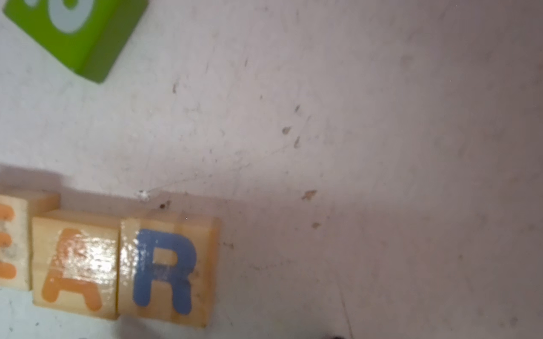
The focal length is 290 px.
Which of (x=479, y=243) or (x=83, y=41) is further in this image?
(x=479, y=243)

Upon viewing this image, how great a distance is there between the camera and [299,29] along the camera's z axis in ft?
0.316

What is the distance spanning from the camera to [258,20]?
0.312 ft

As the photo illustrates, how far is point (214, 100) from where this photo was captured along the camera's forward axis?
95 mm

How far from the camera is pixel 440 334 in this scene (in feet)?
0.344

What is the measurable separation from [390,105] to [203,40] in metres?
0.062

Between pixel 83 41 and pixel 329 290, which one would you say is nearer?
pixel 83 41

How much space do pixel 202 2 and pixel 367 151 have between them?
0.227 feet

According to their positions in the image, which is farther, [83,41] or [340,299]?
[340,299]

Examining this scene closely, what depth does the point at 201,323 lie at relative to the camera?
3.31 inches

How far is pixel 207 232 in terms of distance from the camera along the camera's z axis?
0.082m

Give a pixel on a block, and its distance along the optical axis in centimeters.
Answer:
[75, 266], 8.1 centimeters

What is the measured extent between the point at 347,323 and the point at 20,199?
0.117 metres

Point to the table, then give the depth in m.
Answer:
[392,114], 0.100 m

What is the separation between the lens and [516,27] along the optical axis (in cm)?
10.2

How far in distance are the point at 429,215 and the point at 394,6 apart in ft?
0.201

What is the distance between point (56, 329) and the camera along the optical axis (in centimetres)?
9.6

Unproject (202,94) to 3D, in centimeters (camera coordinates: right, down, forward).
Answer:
(-2.4, -2.3, 9.5)

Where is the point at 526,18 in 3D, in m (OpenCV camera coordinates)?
(0.070, -0.039, 0.102)
